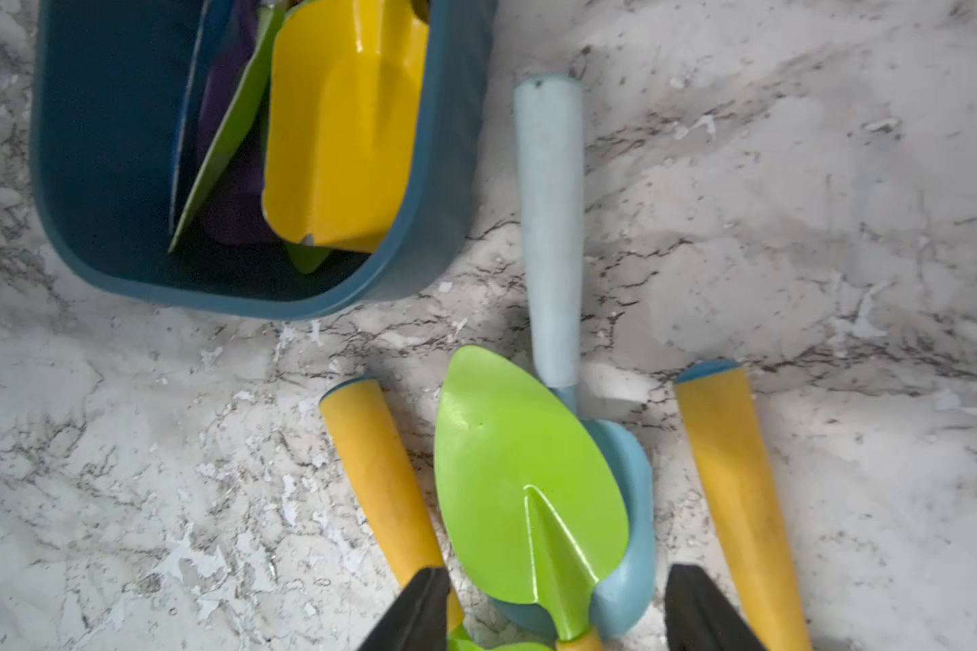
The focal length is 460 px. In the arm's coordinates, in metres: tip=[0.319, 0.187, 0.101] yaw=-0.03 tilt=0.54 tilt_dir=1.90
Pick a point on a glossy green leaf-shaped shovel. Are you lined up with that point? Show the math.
Glossy green leaf-shaped shovel: pixel (531, 504)
Spot straight below the gripper: (592, 488)
Offset right in the picture ≈ -0.026 m
Offset up in the picture ≈ -0.008 m
Picture right, in the arm's axes = (cos(yaw), sin(yaw)) = (cos(-0.03), sin(-0.03)) = (1.000, -0.030)
Picture up, in the arm's axes = (-sin(yaw), cos(yaw)) = (0.030, 1.000)
Move = offset right * picture right + offset up * picture up = -0.026 * (1.000, -0.030) + (-0.008) * (0.030, 1.000) = (-0.026, -0.007) m
Goal = tip + move = (0.319, 0.187) + (-0.026, -0.007) = (0.293, 0.180) m
Distance to move = sqrt((-0.026)^2 + (-0.007)^2) = 0.027 m
Lined up (within 0.02 m)? 0.027 >= 0.02, so no
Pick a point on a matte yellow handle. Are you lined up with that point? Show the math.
Matte yellow handle: pixel (716, 407)
Spot straight below the gripper: (592, 488)
Offset right in the picture ≈ 0.043 m
Offset up in the picture ≈ 0.032 m
Picture right, in the arm's axes = (cos(yaw), sin(yaw)) = (cos(-0.03), sin(-0.03)) = (1.000, -0.030)
Picture up, in the arm's axes = (-sin(yaw), cos(yaw)) = (0.030, 1.000)
Move = offset right * picture right + offset up * picture up = 0.043 * (1.000, -0.030) + 0.032 * (0.030, 1.000) = (0.044, 0.031) m
Goal = tip + move = (0.319, 0.187) + (0.044, 0.031) = (0.363, 0.218) m
Distance to move = sqrt(0.044^2 + 0.031^2) = 0.054 m
Lined up (within 0.02 m)? 0.054 >= 0.02, so no
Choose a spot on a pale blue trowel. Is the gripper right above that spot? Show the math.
Pale blue trowel: pixel (549, 97)
Spot straight below the gripper: (592, 488)
Offset right in the picture ≈ -0.011 m
Offset up in the picture ≈ 0.127 m
Picture right, in the arm's axes = (cos(yaw), sin(yaw)) = (cos(-0.03), sin(-0.03)) = (1.000, -0.030)
Picture up, in the arm's axes = (-sin(yaw), cos(yaw)) = (0.030, 1.000)
Move = offset right * picture right + offset up * picture up = -0.011 * (1.000, -0.030) + 0.127 * (0.030, 1.000) = (-0.007, 0.127) m
Goal = tip + move = (0.319, 0.187) + (-0.007, 0.127) = (0.312, 0.314) m
Distance to move = sqrt((-0.007)^2 + 0.127^2) = 0.127 m
Lined up (within 0.02 m)? 0.127 >= 0.02, so no
